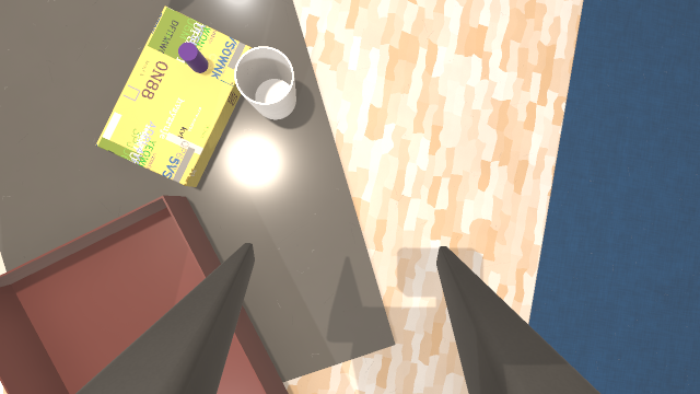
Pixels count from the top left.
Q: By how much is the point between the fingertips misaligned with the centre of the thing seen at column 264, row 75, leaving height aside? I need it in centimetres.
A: 13.1
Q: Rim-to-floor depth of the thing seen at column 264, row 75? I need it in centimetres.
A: 6.1
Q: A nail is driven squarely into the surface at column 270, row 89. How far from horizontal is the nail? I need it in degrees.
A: 90
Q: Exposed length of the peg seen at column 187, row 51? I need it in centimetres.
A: 2.7
